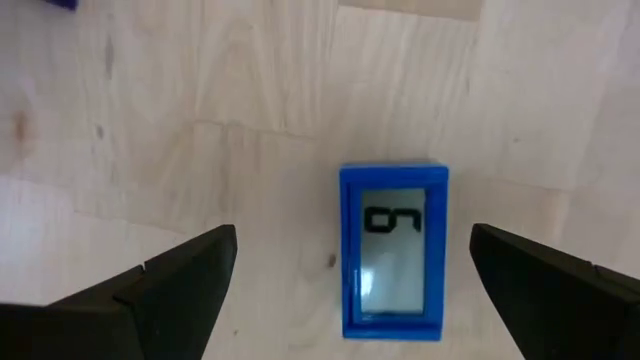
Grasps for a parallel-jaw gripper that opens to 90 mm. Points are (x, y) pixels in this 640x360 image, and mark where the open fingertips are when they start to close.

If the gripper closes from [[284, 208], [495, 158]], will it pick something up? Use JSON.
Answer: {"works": true}

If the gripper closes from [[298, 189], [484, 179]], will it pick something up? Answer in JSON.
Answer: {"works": true}

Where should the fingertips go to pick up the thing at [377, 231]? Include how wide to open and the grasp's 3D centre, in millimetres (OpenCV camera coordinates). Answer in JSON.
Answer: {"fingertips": [[389, 352], [398, 133]], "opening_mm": 84, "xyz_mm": [27, 24, 119]}

